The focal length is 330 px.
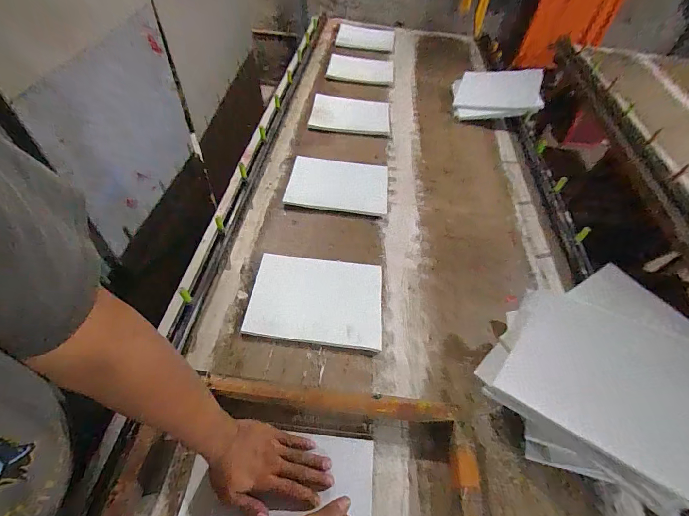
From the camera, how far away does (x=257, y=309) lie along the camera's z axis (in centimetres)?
66.8

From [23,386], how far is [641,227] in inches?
65.66

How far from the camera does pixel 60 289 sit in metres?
0.264

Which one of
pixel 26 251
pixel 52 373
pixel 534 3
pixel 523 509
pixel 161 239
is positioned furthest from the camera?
pixel 534 3

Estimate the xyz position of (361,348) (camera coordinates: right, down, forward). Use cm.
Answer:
(3.3, 17.4, 63.6)

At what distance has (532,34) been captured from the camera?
2.013 m

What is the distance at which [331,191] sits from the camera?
874mm

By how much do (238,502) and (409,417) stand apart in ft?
0.918

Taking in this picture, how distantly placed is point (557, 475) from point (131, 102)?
47.29 inches

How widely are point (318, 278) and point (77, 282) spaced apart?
478 millimetres

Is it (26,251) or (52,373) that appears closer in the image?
(26,251)

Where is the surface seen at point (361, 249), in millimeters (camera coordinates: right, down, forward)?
(39, -21, 761)

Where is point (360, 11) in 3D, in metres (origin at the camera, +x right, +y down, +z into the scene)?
(0.099, -1.564, 2.108)

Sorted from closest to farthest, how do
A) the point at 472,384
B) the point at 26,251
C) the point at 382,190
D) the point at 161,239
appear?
1. the point at 26,251
2. the point at 472,384
3. the point at 382,190
4. the point at 161,239

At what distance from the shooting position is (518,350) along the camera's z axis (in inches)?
21.71

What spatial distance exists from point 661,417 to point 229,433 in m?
0.590

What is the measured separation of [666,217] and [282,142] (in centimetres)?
133.2

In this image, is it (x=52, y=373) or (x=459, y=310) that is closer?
(x=52, y=373)

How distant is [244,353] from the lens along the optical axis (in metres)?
0.626

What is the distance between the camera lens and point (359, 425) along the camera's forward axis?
557 mm

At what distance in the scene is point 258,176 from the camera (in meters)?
0.879

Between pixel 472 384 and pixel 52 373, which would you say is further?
pixel 472 384

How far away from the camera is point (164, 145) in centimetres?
102.3
